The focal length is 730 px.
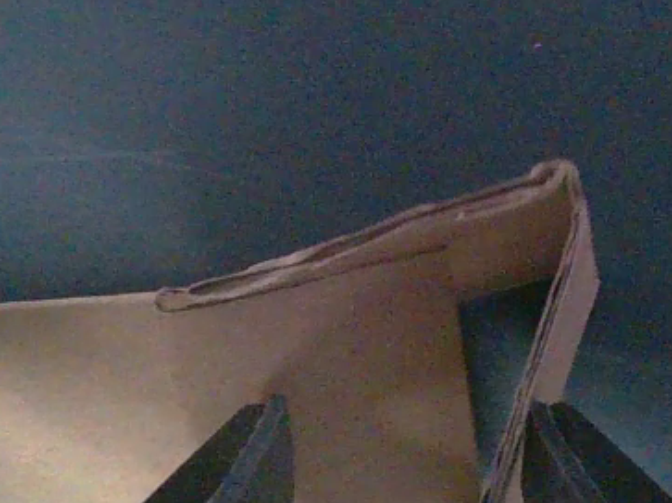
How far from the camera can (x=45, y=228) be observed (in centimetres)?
22.2

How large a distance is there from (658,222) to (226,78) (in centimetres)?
11.8

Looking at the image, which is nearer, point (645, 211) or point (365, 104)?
point (645, 211)

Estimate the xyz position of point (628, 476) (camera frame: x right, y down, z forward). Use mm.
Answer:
(30, 23, 73)

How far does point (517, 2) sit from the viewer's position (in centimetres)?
17.1

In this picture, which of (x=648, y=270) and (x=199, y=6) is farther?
(x=199, y=6)

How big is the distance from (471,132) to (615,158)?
35mm

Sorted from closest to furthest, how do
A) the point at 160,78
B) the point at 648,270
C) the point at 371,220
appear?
the point at 648,270, the point at 371,220, the point at 160,78

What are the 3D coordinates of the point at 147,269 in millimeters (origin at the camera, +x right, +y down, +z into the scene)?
(-52, 4, 209)

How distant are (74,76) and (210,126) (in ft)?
0.164

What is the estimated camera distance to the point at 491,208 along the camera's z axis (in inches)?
6.74

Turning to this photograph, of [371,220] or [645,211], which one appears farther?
[371,220]

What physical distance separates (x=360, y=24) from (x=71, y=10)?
95 mm

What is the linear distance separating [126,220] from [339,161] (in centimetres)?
6.6

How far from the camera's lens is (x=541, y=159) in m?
0.169

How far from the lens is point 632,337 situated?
0.527 feet

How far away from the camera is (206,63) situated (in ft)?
0.667

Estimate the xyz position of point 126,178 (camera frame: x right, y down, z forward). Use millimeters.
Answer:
(-59, -22, 212)

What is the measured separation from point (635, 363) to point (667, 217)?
3.3 cm

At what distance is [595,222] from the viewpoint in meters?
0.164

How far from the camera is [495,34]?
0.173m

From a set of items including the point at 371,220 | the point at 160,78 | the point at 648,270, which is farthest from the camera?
the point at 160,78

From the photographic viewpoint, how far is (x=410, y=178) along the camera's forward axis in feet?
0.594
